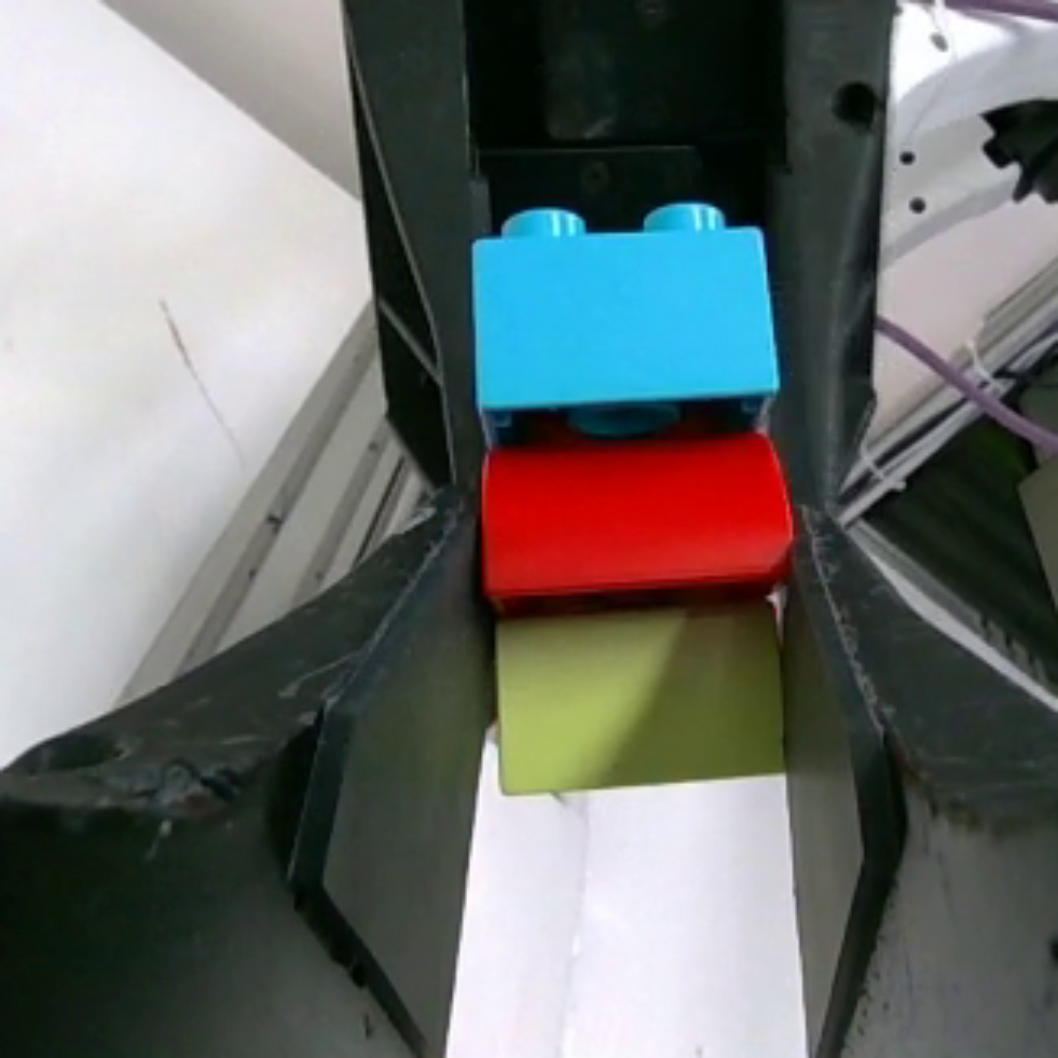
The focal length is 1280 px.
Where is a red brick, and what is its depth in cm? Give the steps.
Position in the image: (632, 522)
Endpoints: (483, 529), (789, 510)
Apparent span = sqrt((789 - 483)^2 + (529 - 510)^2) = 307 px
Actual span: about 3.3 cm
Depth = focal length * actual span / apparent span = 1280 * 3.3 / 307 = 13.8 cm
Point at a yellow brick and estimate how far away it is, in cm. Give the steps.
Position in the image: (642, 700)
Endpoints: (630, 608), (645, 786)
Apparent span = sqrt((645 - 630)^2 + (786 - 608)^2) = 179 px
Actual span: about 2.0 cm
Depth = focal length * actual span / apparent span = 1280 * 2.0 / 179 = 14.3 cm
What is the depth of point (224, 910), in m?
0.06
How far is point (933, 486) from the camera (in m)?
3.99
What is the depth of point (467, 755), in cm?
12.6
